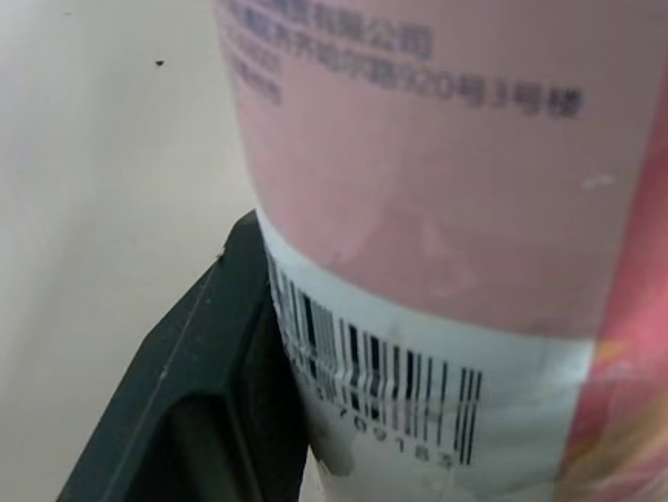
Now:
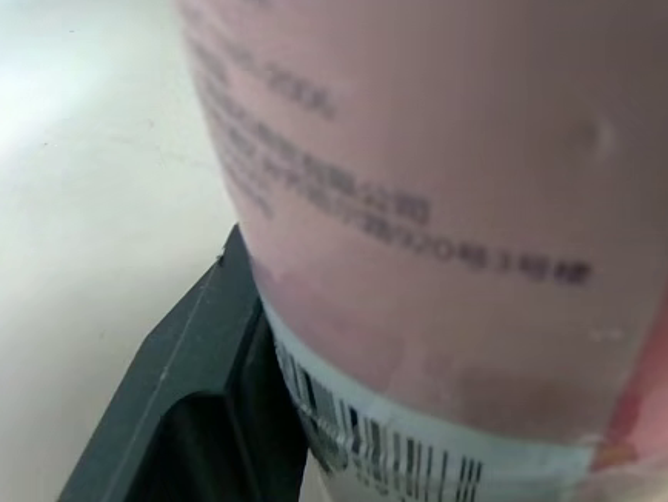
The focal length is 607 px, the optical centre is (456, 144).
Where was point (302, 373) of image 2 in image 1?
on the gripper
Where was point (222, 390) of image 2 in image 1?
on the gripper
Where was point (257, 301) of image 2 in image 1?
on the gripper
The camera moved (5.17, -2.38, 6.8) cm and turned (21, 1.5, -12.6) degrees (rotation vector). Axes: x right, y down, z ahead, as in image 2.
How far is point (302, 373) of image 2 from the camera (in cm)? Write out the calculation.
Match in image 1: it moves with the camera, so can't triangulate
Depth: about 6.2 cm
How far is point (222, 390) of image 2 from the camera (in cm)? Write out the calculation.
Match in image 1: it moves with the camera, so can't triangulate
Depth: about 5.8 cm
